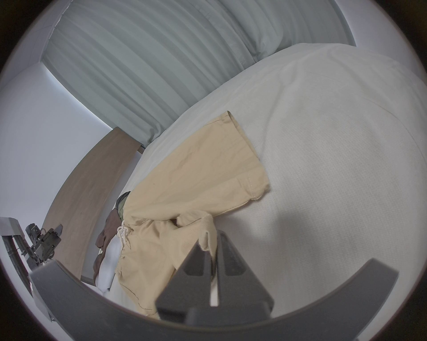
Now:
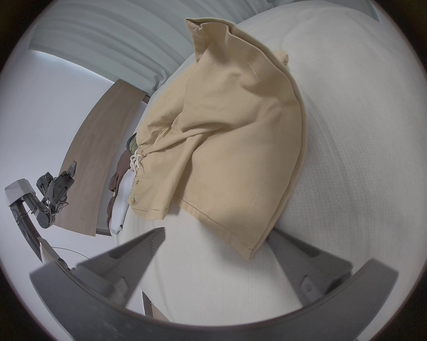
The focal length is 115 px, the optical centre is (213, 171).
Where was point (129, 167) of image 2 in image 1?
[117, 234]
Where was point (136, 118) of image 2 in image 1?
[129, 169]
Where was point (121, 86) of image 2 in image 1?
[118, 134]
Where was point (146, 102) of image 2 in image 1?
[140, 152]
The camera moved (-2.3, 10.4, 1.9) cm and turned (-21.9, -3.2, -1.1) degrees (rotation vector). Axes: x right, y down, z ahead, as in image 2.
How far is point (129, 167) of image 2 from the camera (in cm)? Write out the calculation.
Match in image 1: (117, 234)
Lens distortion: too large to triangulate
Depth by eye ≈ 41.1 cm
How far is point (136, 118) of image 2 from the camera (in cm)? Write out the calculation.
Match in image 1: (129, 169)
Lens distortion: too large to triangulate
Depth by eye ≈ 98.5 cm
